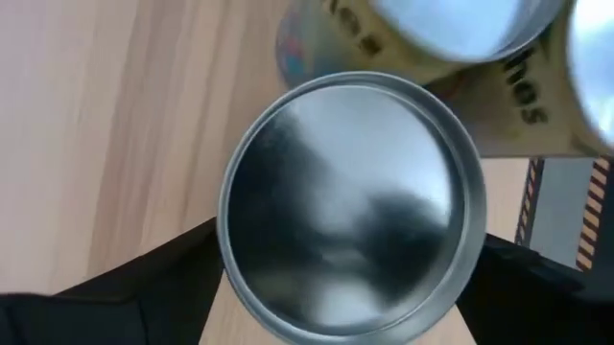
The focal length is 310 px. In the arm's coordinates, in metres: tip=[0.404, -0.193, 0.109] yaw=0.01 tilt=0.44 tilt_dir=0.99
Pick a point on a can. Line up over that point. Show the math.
Can: pixel (352, 209)
Going straight down, the gripper lands at: (335, 227)
Gap right in the image ≈ -0.005 m, after correcting for the viewing angle (in raw pixels, the point is right of the landing spot)
Gap up in the image ≈ 0.010 m
Image right, in the arm's axes = (cos(yaw), sin(yaw)) = (cos(0.01), sin(0.01)) = (1.000, 0.010)
Image up, in the arm's axes = (-sin(yaw), cos(yaw)) = (-0.010, 1.000)
Move = gap right · image right + gap up · image up = -0.005 · (1.000, 0.010) + 0.010 · (-0.010, 1.000) = (-0.005, 0.010) m
Target = tip + move = (0.404, -0.193) + (-0.005, 0.010) = (0.399, -0.183) m
Distance to move = √((-0.005)² + 0.010²) = 0.011 m
Already lined up (within 0.02 m)? 0.011 < 0.02, so yes
